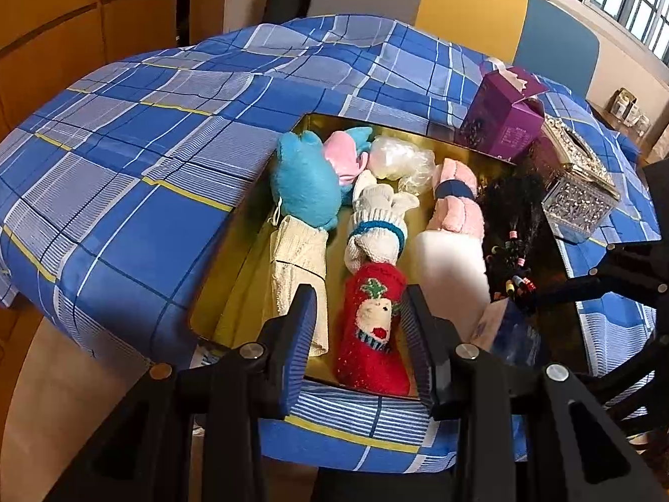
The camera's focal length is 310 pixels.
[request] The padded headboard seen at x=466, y=6 would end up on which side, right or left, if the picture were turned through 360°?
[reply] right
[request] After a vertical flip of this frame, where would the padded headboard seen at x=466, y=6 appear: right or left?
[reply] right
